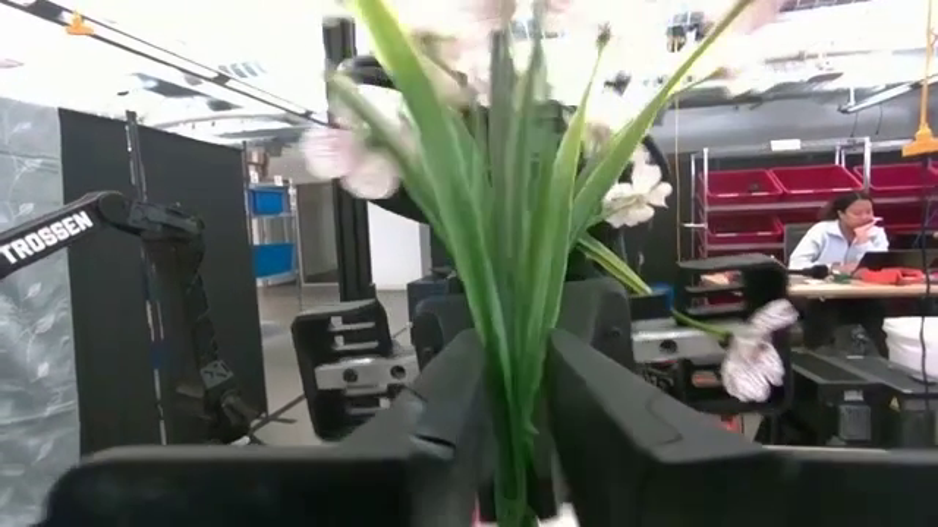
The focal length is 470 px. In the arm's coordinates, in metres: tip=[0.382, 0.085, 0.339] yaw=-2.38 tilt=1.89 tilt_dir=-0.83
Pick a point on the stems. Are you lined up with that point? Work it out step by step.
Stems: at (512, 395)
Where the gripper would land if lowered straight down: (517, 346)
Gap right in the image ≈ -0.003 m
Gap up in the image ≈ -0.007 m
Image right, in the arm's axes = (cos(yaw), sin(yaw)) = (cos(-2.38), sin(-2.38)) = (-0.724, -0.690)
Image up, in the arm's axes = (-sin(yaw), cos(yaw)) = (0.690, -0.724)
Move = gap right × image right + gap up × image up = -0.003 × (-0.724, -0.690) + (-0.007) × (0.690, -0.724) = (-0.003, 0.007) m
New position = tip + move = (0.382, 0.085) + (-0.003, 0.007) = (0.379, 0.092) m
Length of the move = √((-0.003)² + 0.007²) = 0.008 m
Lined up (within 0.02 m)? 0.008 < 0.02, so yes
